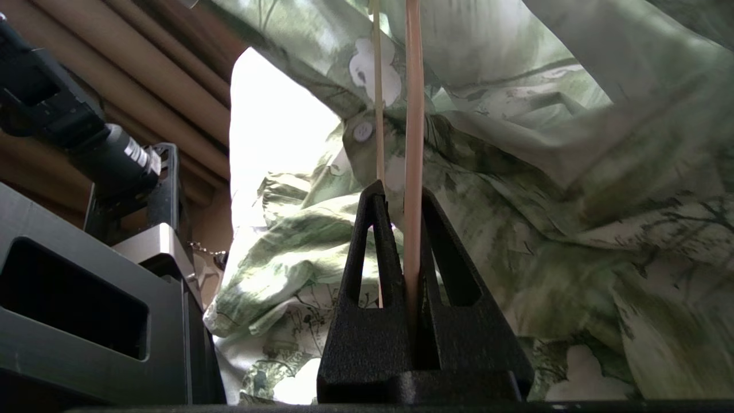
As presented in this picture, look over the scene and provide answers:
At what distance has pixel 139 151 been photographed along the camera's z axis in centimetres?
57.2

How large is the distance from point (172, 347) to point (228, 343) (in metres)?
0.077

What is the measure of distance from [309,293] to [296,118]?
0.271m

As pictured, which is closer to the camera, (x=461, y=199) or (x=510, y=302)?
(x=510, y=302)

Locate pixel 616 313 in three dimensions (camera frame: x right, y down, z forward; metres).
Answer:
(0.132, 0.056, 0.194)

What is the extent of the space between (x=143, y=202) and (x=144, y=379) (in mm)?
325

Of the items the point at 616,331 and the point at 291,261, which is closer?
the point at 616,331

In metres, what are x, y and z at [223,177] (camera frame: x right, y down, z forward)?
(-0.604, -0.127, 1.530)

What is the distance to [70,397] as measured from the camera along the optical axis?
0.259 meters

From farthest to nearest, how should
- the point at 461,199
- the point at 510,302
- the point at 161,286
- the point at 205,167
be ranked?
the point at 205,167 → the point at 161,286 → the point at 461,199 → the point at 510,302

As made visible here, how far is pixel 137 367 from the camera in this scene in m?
0.325

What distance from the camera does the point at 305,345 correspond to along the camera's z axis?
1.038ft

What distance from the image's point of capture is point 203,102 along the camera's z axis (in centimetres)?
132.6

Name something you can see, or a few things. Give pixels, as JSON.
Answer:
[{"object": "hanger", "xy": [413, 115]}]

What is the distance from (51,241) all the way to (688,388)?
43.1 centimetres

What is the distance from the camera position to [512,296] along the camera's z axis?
227 millimetres

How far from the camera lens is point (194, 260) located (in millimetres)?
547

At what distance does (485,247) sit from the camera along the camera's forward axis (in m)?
0.253
